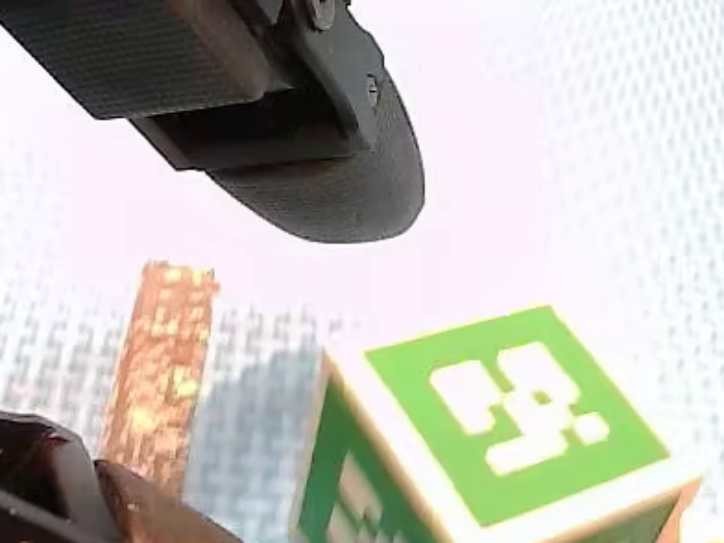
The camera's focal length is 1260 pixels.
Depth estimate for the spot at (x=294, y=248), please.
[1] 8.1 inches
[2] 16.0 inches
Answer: [1] 8.1 inches
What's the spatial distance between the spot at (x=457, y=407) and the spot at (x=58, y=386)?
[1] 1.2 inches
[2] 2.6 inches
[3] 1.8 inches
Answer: [2] 2.6 inches
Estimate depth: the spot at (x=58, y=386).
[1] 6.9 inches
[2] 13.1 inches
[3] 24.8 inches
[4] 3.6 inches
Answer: [1] 6.9 inches
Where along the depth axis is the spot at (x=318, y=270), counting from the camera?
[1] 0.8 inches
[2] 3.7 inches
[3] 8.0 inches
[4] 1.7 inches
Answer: [3] 8.0 inches
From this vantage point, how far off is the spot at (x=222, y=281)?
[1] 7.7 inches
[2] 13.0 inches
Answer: [1] 7.7 inches
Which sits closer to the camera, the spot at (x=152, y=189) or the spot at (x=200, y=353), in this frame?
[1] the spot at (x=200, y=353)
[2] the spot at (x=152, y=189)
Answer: [1] the spot at (x=200, y=353)
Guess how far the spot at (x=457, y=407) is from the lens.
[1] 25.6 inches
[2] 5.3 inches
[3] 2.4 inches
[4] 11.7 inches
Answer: [2] 5.3 inches
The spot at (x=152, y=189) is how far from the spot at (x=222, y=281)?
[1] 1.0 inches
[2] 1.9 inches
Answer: [1] 1.0 inches
